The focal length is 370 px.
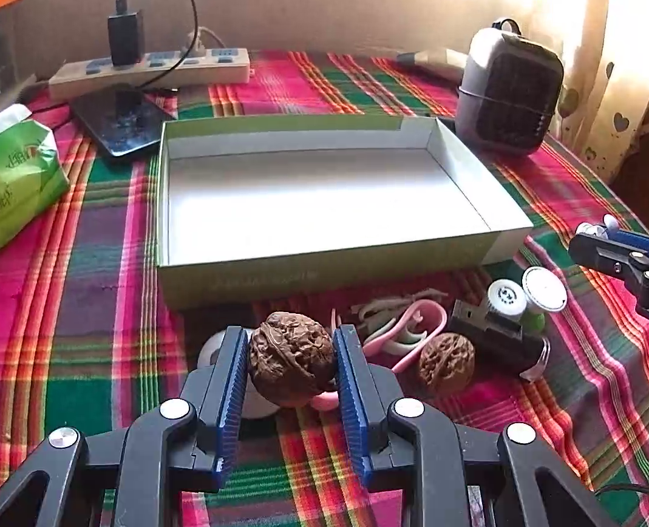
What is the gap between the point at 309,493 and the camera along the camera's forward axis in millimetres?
139

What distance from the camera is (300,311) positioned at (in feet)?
0.658

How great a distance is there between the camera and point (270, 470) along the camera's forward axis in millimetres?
143

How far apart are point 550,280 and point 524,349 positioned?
0.174 ft

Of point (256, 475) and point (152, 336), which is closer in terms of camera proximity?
point (256, 475)

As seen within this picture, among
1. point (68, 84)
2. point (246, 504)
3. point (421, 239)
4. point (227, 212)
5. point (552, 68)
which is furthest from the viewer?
point (68, 84)

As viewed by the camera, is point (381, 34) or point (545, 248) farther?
point (381, 34)

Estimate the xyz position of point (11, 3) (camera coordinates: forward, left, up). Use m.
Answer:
(0.271, 0.411, 0.346)

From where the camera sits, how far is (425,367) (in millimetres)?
172

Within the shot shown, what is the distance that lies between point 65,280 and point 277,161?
0.597 ft

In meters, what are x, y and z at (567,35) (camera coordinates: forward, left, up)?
(0.421, -0.401, 0.350)

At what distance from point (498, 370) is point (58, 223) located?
0.979 feet

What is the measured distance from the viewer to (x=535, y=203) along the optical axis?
0.322 m

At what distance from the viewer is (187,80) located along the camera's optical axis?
376mm

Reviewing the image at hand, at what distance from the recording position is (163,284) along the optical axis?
16.9 centimetres

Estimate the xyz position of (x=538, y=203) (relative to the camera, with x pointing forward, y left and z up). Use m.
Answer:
(0.323, -0.212, 0.055)

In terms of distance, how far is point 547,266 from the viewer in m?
0.260

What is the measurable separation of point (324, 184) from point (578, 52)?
0.485 metres

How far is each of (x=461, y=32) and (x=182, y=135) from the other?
0.603m

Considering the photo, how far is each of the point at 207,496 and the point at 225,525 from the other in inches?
0.59

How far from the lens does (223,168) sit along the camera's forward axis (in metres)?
0.273

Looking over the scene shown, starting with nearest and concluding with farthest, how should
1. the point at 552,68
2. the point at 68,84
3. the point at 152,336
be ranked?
the point at 152,336 → the point at 552,68 → the point at 68,84

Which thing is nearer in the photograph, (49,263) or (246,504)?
(246,504)
